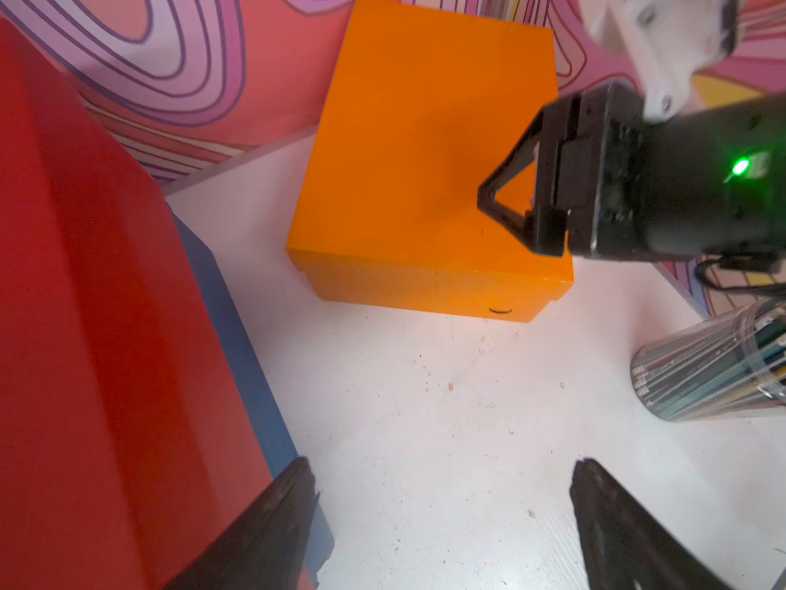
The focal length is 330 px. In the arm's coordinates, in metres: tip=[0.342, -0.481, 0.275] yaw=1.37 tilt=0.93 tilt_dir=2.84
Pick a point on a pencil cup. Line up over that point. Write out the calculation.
Pencil cup: at (732, 368)
Going straight down, the gripper lands at: (405, 466)
Gap right in the image ≈ 0.255 m
Gap up in the image ≈ 0.065 m
Image right, in the arm's axes = (cos(yaw), sin(yaw)) = (cos(1.37), sin(1.37)) = (0.199, 0.980)
Image up, in the arm's axes = (-sin(yaw), cos(yaw)) = (-0.980, 0.199)
Move = gap right * image right + gap up * image up = 0.255 * (0.199, 0.980) + 0.065 * (-0.980, 0.199) = (-0.013, 0.263) m
Goal = tip + move = (0.342, -0.481) + (-0.013, 0.263) = (0.329, -0.218) m
Distance to move = sqrt((-0.013)^2 + 0.263^2) = 0.263 m
Lined up to begin with (within 0.02 m)? 0.263 >= 0.02, so no
